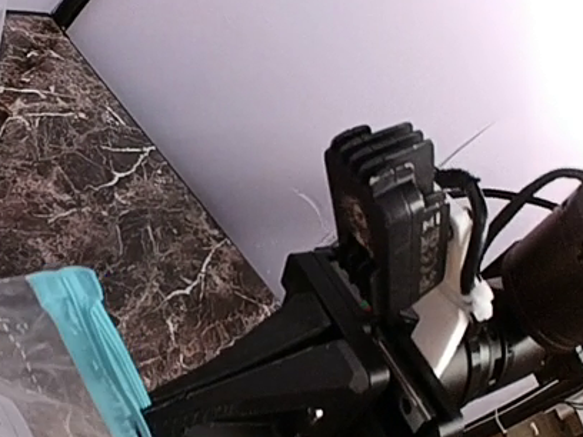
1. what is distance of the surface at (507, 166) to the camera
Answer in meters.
0.658
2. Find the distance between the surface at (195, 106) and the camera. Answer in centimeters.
76.1
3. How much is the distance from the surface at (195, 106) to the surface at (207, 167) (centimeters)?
10.2
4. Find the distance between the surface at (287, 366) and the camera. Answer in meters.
0.163
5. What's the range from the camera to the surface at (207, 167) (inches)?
30.7
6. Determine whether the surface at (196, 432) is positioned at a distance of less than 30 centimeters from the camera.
Yes
